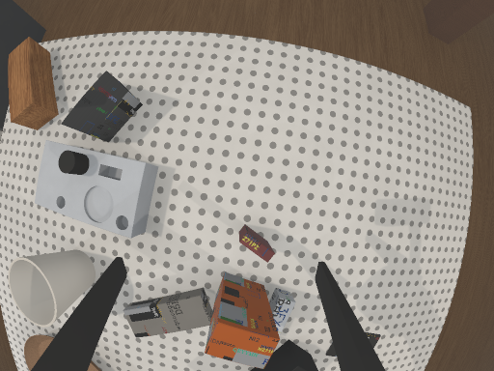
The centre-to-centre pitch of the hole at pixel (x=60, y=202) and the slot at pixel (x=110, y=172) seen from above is 8.7 centimetres.
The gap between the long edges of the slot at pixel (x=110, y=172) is 1.3 centimetres.
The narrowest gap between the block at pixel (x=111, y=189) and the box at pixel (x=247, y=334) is 11.7 centimetres.
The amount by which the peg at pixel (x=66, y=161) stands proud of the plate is 3.1 centimetres.
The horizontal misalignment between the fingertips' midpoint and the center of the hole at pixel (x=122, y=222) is 12.4 centimetres.
